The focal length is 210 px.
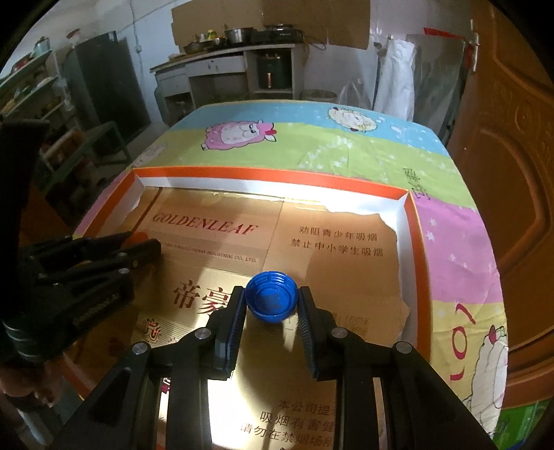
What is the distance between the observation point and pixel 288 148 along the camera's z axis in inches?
10.19

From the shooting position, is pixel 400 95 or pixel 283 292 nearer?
pixel 283 292

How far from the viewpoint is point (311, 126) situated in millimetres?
290

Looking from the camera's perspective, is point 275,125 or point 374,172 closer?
point 374,172

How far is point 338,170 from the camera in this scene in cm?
22.5

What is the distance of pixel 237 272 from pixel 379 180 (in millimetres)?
181

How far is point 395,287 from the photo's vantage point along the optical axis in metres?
0.135

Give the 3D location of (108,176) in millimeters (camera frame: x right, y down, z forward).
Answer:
(-1344, -498, 1314)

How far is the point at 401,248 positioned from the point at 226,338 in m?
0.146

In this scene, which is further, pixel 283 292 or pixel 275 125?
pixel 275 125

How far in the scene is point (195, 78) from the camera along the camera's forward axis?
1271 millimetres

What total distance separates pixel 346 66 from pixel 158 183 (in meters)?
1.817

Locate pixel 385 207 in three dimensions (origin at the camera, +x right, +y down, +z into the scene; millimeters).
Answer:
(99, -26, 169)

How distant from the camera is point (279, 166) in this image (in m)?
0.236

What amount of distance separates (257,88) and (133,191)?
1.514m

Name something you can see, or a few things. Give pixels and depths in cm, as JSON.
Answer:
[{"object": "worktop", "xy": [346, 152], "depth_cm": 24.7}, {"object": "blue cap", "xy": [271, 297], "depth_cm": 12.0}]

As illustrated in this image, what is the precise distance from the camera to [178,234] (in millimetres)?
183

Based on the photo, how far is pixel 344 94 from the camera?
882 mm
